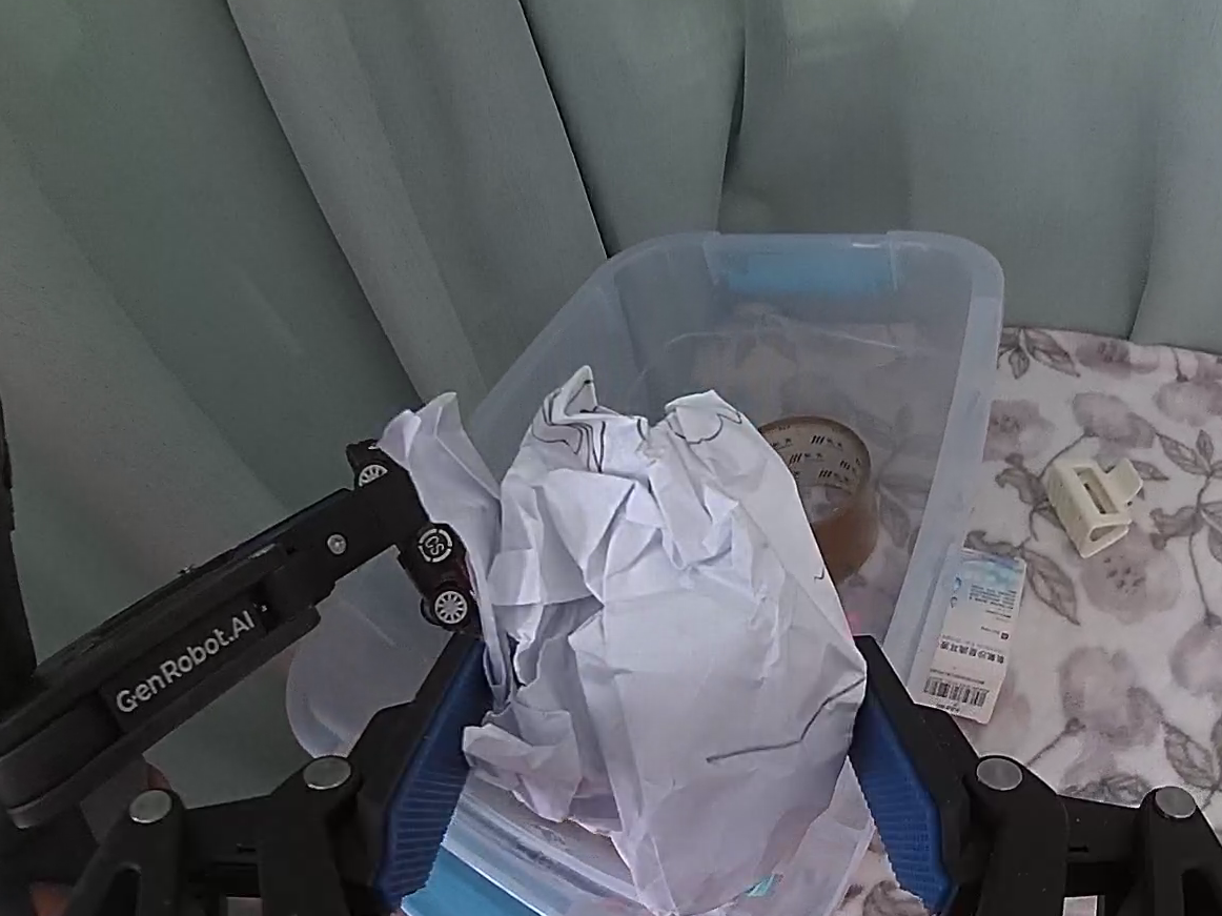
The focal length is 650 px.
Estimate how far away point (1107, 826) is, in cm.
6.1
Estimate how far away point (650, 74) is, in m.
0.333
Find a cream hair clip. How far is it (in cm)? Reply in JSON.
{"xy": [1095, 506], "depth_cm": 28.8}
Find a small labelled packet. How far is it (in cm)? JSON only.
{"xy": [974, 637], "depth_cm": 27.3}
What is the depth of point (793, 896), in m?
0.118
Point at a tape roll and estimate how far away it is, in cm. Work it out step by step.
Pixel: (827, 474)
Opposite edges: (801, 415), (869, 555)
Size in the image = √((869 - 801)² + (555 - 415)²) = 156 px
Physical size ≈ 8.9 cm
Depth = focal length × physical size / size in the image = 650 × 8.9 / 156 = 37.1 cm
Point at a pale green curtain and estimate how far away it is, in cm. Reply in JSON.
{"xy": [432, 48], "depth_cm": 27.8}
